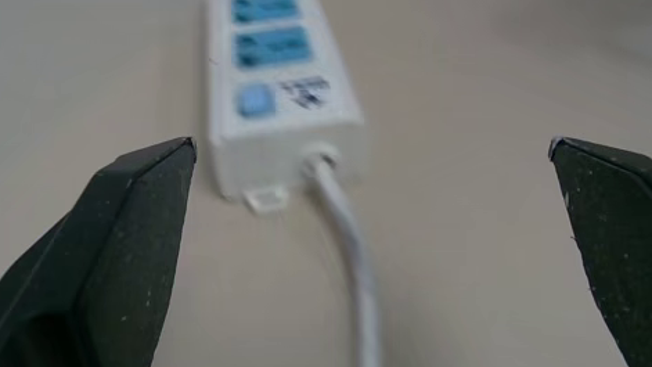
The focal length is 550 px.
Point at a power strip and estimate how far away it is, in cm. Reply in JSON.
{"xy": [284, 107], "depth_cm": 20.1}
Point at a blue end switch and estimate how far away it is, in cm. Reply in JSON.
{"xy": [256, 103], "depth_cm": 20.0}
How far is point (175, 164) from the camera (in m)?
0.092
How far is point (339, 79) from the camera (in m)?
0.212
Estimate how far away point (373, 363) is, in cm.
15.0
